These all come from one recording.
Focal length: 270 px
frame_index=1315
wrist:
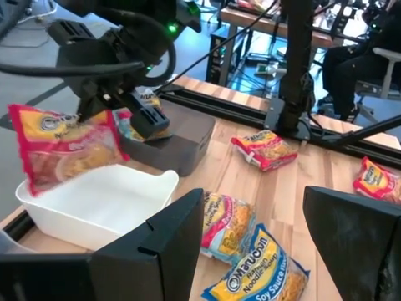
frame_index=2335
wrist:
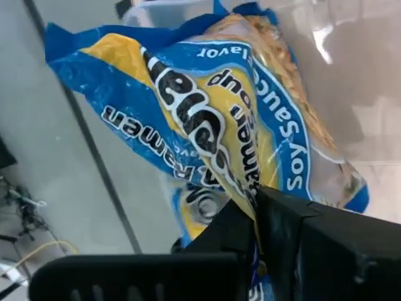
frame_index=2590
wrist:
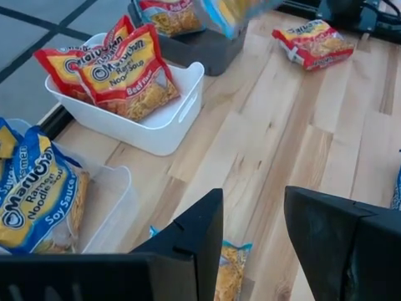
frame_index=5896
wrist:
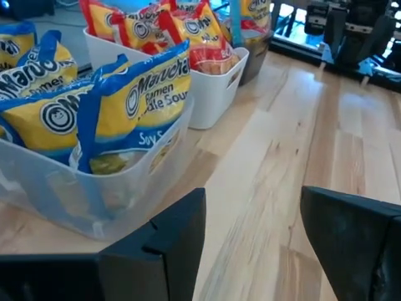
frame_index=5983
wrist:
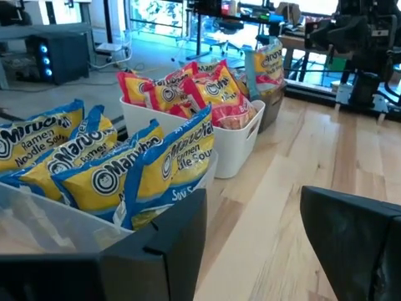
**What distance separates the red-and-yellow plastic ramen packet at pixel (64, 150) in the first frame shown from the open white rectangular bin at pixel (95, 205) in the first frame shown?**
4.8 inches

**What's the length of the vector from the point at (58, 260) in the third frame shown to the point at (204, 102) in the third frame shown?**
17.9 inches

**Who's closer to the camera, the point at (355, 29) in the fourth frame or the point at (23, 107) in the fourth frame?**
the point at (23, 107) in the fourth frame

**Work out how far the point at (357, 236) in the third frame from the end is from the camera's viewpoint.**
2.2 inches

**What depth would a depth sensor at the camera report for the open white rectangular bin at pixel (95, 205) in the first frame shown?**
18.7 inches

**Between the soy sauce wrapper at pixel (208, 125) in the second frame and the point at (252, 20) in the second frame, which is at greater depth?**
the point at (252, 20) in the second frame

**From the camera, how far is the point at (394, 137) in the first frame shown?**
32.5 inches

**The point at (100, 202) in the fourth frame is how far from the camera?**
7.6 inches

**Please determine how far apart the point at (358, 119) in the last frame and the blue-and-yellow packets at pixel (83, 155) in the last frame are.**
24.9 inches

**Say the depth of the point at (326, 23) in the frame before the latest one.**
17.4 inches

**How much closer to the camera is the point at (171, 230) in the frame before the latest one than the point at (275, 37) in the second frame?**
3.2 inches

